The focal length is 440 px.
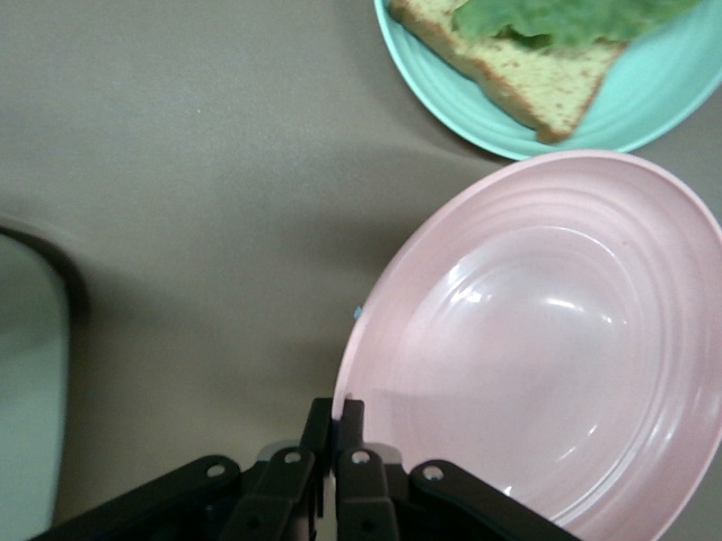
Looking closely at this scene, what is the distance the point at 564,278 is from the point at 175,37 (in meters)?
0.239

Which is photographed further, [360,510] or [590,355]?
[590,355]

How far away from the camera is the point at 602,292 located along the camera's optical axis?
0.188m

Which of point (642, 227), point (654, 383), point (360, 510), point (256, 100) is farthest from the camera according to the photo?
point (256, 100)

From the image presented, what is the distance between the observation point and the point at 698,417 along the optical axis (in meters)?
0.195

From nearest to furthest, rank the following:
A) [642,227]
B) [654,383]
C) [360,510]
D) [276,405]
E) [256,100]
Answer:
1. [360,510]
2. [642,227]
3. [654,383]
4. [256,100]
5. [276,405]

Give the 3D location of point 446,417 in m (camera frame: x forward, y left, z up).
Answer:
(0.186, -0.035, -0.061)

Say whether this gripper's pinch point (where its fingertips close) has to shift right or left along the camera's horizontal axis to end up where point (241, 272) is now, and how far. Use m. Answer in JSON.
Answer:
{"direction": "left", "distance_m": 0.065}

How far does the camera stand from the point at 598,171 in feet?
0.537

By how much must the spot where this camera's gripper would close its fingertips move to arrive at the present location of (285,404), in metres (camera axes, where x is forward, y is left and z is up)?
(0.121, 0.041, -0.022)

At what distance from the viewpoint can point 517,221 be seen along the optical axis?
171mm

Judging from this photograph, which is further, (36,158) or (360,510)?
(36,158)

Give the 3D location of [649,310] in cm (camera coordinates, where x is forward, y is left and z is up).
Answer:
(19.1, -12.6, -1.6)

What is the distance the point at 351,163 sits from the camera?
25.6 cm

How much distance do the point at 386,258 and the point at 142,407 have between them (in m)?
0.186

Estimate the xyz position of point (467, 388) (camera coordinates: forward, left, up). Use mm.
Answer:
(187, -44, -48)

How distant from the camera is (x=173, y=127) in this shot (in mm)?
250

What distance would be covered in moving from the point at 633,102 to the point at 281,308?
0.236 meters

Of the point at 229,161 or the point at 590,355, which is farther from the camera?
the point at 229,161

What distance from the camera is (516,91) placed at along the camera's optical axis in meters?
0.225

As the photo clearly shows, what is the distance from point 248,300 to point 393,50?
0.163m

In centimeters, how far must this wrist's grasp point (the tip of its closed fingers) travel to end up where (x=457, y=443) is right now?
5.8

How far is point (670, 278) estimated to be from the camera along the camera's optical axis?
0.185m

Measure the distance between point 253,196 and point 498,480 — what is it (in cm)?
19.8

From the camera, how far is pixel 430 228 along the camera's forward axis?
15.6cm

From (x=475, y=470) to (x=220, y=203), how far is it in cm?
19.8

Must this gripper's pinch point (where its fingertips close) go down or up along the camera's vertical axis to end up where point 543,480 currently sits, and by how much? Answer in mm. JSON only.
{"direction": "down", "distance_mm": 33}
